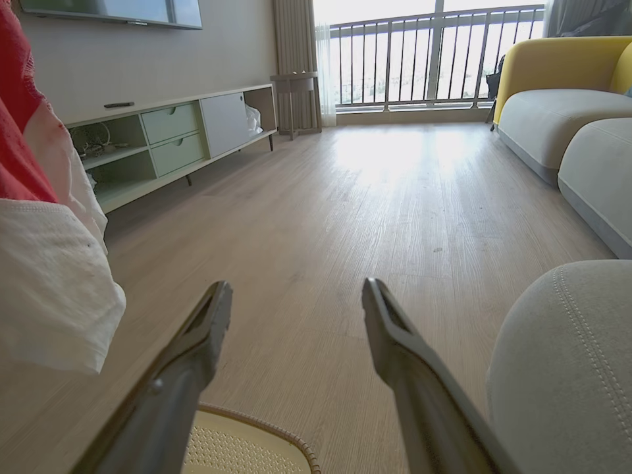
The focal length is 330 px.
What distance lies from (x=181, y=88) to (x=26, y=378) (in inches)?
73.89

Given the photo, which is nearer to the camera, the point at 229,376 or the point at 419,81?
the point at 229,376

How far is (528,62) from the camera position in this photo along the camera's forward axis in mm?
2263

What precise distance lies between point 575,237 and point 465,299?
565mm

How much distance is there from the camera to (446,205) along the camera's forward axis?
4.825 feet

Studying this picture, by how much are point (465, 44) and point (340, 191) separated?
2.48m

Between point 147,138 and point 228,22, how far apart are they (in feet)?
5.45

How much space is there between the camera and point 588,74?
211.5 centimetres

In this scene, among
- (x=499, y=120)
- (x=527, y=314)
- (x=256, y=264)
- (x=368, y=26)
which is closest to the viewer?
(x=527, y=314)

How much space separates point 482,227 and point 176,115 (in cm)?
146.2

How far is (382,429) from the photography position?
1.934 ft

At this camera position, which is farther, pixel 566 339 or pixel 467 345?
pixel 467 345

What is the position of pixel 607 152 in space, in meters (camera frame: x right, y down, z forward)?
(0.919, -0.267, 1.065)

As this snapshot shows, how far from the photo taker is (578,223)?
1244 millimetres

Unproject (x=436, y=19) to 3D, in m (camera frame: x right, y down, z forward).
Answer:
(1.127, -2.037, 3.088)

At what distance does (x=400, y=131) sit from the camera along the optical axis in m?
3.03

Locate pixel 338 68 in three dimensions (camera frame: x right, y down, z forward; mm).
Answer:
(237, -1795, 3477)

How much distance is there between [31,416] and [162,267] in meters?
0.57

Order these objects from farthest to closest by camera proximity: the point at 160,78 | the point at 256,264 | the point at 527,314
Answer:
1. the point at 160,78
2. the point at 256,264
3. the point at 527,314

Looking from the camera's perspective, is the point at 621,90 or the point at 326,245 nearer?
the point at 326,245

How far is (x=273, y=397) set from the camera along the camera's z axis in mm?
653

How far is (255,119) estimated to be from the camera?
2.35m

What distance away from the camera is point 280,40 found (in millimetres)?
3219
